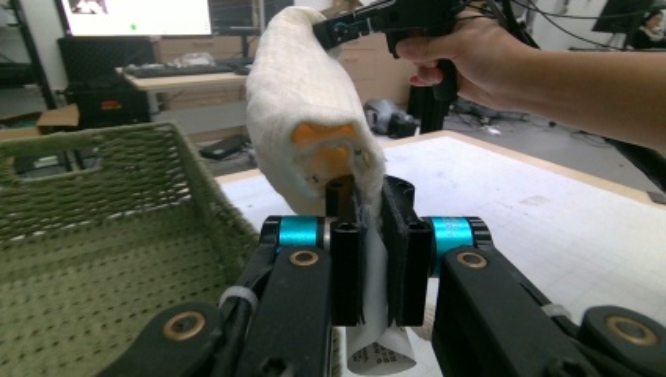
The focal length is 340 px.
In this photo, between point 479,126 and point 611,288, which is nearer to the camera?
point 611,288

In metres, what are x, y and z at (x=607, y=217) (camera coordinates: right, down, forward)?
(0.386, 0.043, 0.472)

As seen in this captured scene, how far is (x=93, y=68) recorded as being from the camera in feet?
7.86

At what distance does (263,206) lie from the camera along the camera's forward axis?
480 mm

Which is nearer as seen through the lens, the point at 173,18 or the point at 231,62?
the point at 173,18

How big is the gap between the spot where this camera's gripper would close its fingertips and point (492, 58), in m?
0.24

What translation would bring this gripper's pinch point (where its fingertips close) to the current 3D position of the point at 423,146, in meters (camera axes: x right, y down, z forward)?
(0.184, -0.092, 0.609)

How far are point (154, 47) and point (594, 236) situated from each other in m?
2.04

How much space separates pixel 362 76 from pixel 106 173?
292.3 cm

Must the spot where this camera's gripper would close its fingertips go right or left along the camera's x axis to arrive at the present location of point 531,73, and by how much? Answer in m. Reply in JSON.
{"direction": "right", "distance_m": 0.148}

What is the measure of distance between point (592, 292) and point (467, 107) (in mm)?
3518

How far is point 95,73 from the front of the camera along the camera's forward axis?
241.0 centimetres

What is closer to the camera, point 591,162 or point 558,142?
point 591,162

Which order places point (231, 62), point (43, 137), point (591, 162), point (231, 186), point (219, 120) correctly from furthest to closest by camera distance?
point (591, 162) → point (219, 120) → point (231, 62) → point (231, 186) → point (43, 137)

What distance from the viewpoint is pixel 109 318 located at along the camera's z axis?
284 mm

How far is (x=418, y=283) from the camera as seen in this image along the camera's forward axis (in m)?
0.08

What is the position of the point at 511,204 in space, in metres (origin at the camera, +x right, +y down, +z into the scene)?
(0.265, 0.026, 0.499)

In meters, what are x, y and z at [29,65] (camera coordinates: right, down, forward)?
(-1.962, -0.791, 2.190)

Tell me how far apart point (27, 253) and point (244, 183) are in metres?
0.28

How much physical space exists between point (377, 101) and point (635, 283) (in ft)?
8.31

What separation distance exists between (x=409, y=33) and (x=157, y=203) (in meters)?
0.36

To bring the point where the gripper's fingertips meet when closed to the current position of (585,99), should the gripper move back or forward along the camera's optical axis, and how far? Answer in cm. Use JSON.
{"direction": "forward", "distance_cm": 13.8}

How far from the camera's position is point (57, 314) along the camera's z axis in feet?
0.94

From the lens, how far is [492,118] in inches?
134.04

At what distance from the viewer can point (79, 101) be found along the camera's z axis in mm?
2273

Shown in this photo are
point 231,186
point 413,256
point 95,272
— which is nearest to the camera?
point 413,256

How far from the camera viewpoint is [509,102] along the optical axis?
30.3cm
